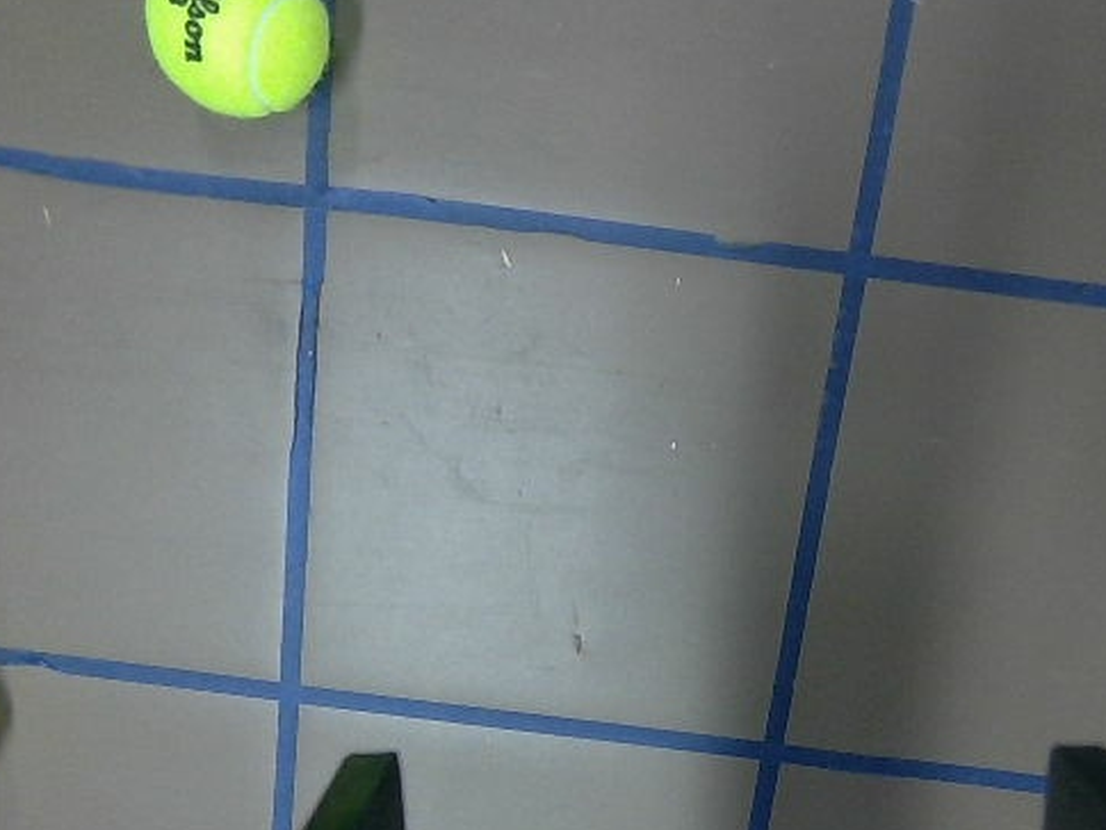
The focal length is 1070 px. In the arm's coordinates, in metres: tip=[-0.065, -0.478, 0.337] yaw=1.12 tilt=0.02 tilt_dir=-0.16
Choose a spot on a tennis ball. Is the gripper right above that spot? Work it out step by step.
Tennis ball: pixel (240, 35)
Where the gripper would land: (683, 433)
Gap right in the image ≈ -0.162 m
Gap up in the image ≈ 0.157 m
Image right, in the arm's axes = (cos(yaw), sin(yaw)) = (cos(1.12), sin(1.12)) = (0.436, 0.900)
Image up, in the arm's axes = (-sin(yaw), cos(yaw)) = (-0.900, 0.436)
Move = gap right × image right + gap up × image up = -0.162 × (0.436, 0.900) + 0.157 × (-0.900, 0.436) = (-0.212, -0.077) m
Goal = tip + move = (-0.065, -0.478) + (-0.212, -0.077) = (-0.277, -0.555) m
Distance to move = √((-0.212)² + (-0.077)²) = 0.226 m
Lined up (within 0.02 m)? 0.226 ≥ 0.02, so no
